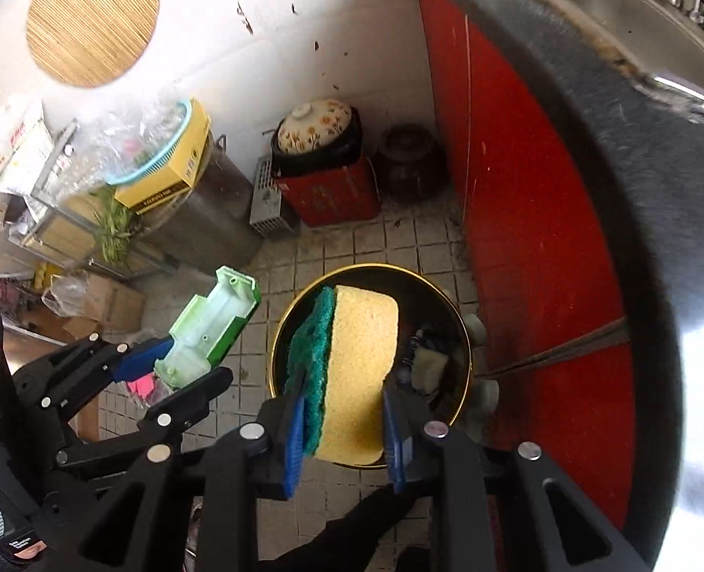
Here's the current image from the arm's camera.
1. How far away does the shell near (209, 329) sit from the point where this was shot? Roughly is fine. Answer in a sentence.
The image puts the shell near (209, 329) at a depth of 17 centimetres.
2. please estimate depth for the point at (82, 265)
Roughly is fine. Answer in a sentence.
The camera sees the point at (82, 265) at a depth of 92 centimetres.
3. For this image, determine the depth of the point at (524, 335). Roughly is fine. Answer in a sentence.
Along the camera's viewing axis, the point at (524, 335) is 34 centimetres out.
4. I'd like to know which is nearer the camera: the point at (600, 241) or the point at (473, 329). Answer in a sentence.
The nearer to the camera, of the point at (600, 241) and the point at (473, 329), is the point at (600, 241).
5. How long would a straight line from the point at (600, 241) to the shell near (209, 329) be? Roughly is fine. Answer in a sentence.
Measured point to point, the point at (600, 241) and the shell near (209, 329) are 25 centimetres apart.
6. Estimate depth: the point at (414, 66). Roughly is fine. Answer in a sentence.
Looking through the camera, the point at (414, 66) is about 68 centimetres away.
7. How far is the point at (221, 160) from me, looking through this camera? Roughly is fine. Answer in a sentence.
The point at (221, 160) is at a depth of 81 centimetres.
